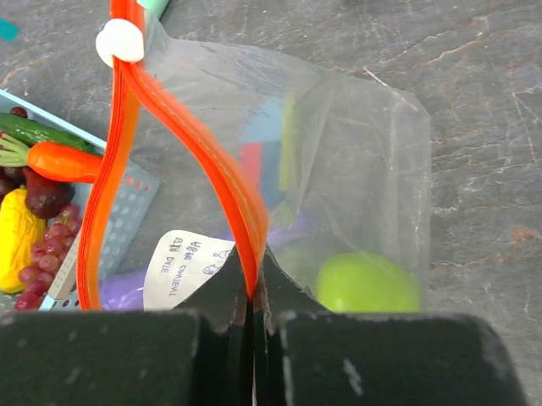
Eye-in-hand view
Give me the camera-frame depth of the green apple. 27.6 centimeters.
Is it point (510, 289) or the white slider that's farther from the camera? Point (510, 289).
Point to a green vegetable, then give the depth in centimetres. (38, 130), 40.9 centimeters
